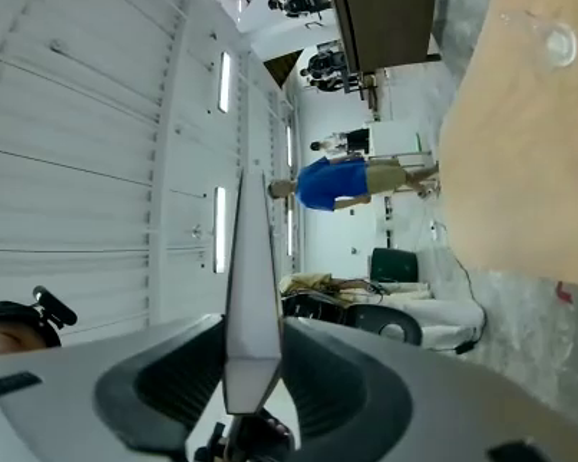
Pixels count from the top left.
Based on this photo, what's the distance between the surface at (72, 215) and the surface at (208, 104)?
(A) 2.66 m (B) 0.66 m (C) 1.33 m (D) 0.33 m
A

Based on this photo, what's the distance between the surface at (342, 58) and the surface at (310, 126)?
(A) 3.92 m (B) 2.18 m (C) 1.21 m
B

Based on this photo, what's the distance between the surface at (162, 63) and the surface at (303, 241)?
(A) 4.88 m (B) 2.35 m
A

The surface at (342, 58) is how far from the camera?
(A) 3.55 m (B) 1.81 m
A

